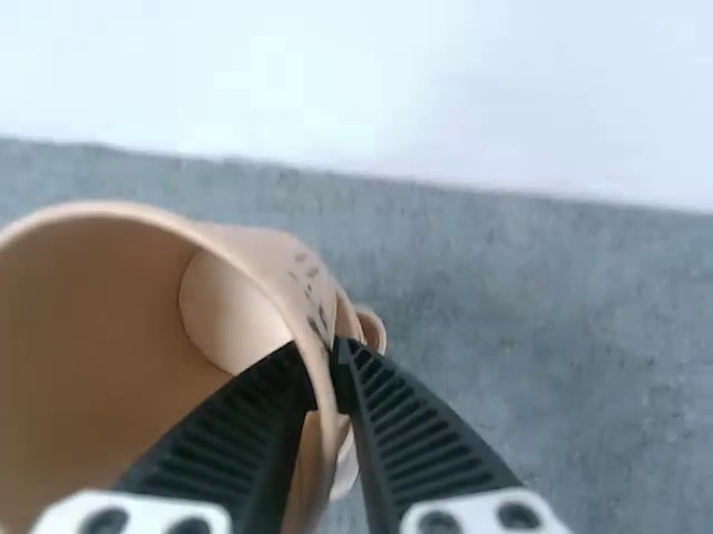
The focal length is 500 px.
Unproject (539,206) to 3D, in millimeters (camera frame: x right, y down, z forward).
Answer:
(163, -48, 441)

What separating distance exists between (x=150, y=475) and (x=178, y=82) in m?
0.41

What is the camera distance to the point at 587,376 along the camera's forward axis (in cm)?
36.6

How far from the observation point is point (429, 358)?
378mm

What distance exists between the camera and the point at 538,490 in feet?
1.09

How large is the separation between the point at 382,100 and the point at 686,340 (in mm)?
294

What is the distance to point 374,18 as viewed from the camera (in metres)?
0.35

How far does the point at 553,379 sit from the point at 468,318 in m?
0.07

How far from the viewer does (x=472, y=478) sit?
0.08 meters

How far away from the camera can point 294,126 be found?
44.5 cm

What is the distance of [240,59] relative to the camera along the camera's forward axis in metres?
0.40

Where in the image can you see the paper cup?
(113, 334)

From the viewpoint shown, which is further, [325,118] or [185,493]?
[325,118]

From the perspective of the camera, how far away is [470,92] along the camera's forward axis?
382 mm

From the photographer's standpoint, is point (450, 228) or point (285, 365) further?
point (450, 228)

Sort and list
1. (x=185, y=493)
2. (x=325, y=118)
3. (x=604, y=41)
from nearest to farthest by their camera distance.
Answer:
(x=185, y=493) → (x=604, y=41) → (x=325, y=118)

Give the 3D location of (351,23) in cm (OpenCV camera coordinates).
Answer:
(0.0, -16.7, 35.6)

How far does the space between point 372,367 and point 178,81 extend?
38.7 centimetres
